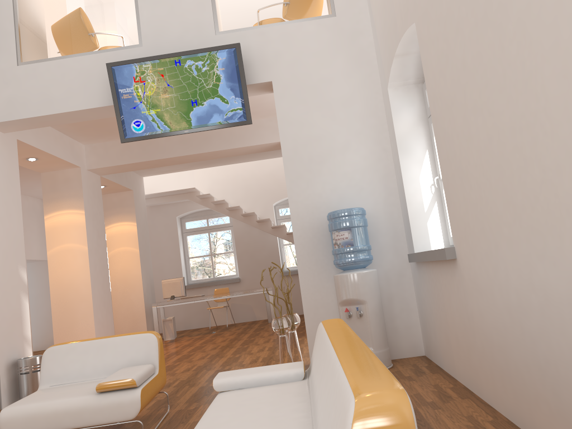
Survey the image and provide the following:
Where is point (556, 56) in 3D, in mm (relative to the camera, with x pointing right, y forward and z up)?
(969, 1777, 566)

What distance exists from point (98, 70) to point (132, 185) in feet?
15.2

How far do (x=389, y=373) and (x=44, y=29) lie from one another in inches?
221

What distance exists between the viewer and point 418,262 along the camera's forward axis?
4.55 m

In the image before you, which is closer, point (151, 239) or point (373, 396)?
point (373, 396)

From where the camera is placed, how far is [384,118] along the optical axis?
5.12m

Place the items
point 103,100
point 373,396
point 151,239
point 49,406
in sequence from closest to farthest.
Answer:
point 373,396
point 49,406
point 103,100
point 151,239

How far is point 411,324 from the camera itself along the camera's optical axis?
488cm

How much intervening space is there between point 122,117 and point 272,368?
3.35 m

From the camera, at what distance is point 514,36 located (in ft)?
6.80

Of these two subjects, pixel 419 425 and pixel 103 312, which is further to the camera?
pixel 103 312

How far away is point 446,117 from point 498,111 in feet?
2.67

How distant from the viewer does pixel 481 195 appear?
270cm

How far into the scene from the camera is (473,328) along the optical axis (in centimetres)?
318

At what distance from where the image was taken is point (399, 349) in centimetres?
486

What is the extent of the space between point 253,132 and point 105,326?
3792 mm

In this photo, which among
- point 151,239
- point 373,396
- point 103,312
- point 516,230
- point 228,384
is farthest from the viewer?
point 151,239

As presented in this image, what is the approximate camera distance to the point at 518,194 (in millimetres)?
2248

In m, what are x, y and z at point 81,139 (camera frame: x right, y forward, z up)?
(-3.11, 7.55, 1.14)

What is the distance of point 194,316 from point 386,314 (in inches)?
287

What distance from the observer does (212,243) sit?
13.7 m

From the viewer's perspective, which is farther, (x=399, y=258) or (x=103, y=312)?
(x=103, y=312)

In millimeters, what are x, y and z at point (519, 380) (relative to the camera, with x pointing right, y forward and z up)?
(1197, 2543, -850)
